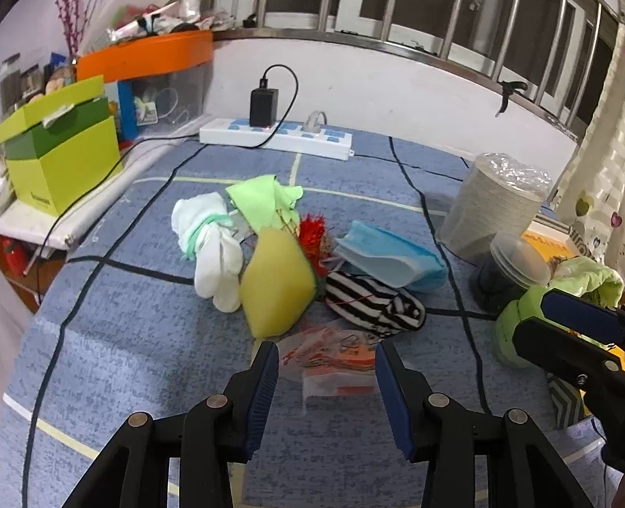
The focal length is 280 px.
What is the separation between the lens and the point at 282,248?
166 mm

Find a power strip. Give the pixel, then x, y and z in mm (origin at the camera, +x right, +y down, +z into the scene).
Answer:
(276, 137), at (-59, -187, 411)

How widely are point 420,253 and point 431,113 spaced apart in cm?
52.3

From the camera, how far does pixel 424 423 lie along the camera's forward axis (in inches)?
2.52

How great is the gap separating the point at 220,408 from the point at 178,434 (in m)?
0.017

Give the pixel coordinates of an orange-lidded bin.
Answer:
(155, 64)

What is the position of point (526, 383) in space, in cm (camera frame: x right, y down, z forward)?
(18.5, 10.8, 16.4)

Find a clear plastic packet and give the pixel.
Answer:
(334, 362)

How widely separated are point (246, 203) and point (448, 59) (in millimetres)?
631

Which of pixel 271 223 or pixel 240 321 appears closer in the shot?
pixel 240 321

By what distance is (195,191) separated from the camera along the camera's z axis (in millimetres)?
307

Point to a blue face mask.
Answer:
(392, 254)

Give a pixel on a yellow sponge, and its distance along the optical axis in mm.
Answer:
(276, 282), 155 mm

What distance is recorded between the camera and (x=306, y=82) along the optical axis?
54.3cm

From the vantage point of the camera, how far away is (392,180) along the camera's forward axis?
1.246ft

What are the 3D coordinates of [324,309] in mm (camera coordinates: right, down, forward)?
(9, 42, 207)

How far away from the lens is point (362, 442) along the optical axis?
0.134 m

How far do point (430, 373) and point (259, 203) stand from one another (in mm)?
216

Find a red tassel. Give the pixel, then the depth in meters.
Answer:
(314, 235), 0.240 meters

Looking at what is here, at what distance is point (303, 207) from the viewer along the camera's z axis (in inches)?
11.92

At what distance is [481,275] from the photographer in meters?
0.231

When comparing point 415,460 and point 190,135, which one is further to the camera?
point 190,135

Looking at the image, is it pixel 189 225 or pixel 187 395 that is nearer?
pixel 187 395
